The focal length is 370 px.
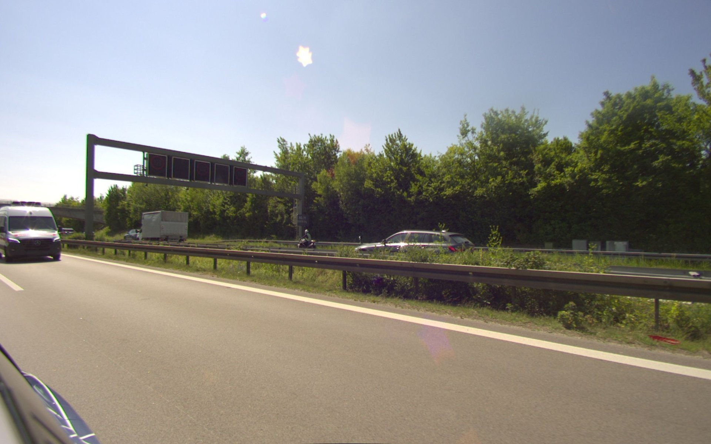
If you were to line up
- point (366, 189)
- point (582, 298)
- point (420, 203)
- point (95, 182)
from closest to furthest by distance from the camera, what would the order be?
point (582, 298) < point (95, 182) < point (420, 203) < point (366, 189)

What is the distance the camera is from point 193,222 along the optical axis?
3437cm

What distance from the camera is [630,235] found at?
76.7 ft

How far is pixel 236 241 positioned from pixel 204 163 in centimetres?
2099

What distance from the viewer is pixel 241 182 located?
36133 mm

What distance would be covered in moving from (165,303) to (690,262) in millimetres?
34984

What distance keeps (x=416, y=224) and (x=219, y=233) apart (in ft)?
119

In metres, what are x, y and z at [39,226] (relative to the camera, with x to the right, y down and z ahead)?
(-17.46, 0.34, 20.77)

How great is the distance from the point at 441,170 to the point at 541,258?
2801 centimetres

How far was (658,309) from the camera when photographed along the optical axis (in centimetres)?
582

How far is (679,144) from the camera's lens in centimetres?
2145

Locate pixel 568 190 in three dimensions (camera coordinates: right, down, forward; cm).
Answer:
(1435, -194, 2431)

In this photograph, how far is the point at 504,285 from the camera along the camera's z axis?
6402 millimetres

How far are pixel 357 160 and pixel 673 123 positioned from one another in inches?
998

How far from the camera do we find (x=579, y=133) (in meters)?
27.3

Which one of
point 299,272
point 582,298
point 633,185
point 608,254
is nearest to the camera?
point 582,298

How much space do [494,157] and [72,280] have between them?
1123 inches

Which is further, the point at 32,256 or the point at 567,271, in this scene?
the point at 32,256

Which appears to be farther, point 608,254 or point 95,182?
point 95,182

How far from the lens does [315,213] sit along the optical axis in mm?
41836

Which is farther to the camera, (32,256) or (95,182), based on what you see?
(95,182)

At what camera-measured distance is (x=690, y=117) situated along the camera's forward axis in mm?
21959

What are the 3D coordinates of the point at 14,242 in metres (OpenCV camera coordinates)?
(-16.75, 1.08, 18.45)
